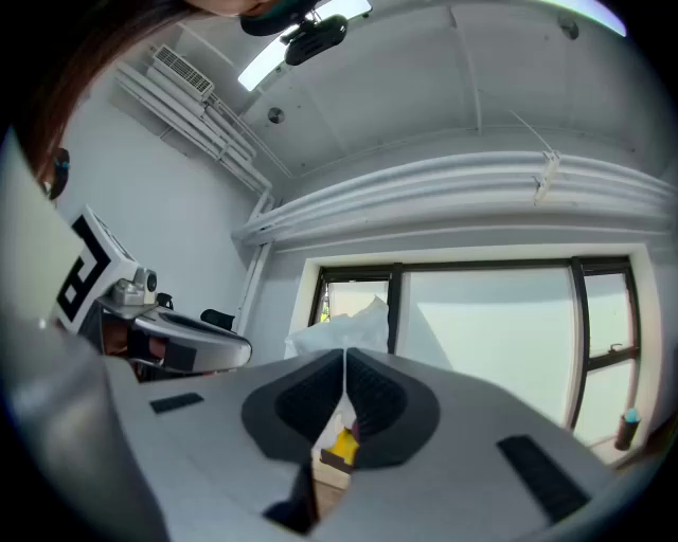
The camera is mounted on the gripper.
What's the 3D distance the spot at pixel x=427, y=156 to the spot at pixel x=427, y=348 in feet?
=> approximately 5.9 feet
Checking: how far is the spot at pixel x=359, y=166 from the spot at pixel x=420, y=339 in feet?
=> approximately 6.5 feet
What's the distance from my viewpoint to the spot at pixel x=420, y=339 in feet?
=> approximately 3.9 feet
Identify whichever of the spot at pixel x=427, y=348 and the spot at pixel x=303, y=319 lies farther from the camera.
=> the spot at pixel x=303, y=319
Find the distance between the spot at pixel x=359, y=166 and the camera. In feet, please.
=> approximately 5.8 feet
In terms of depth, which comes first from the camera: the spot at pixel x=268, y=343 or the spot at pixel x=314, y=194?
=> the spot at pixel x=314, y=194
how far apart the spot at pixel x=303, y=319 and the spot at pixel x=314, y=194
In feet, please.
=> approximately 4.0 feet
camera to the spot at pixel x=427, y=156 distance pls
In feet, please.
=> approximately 4.2 feet
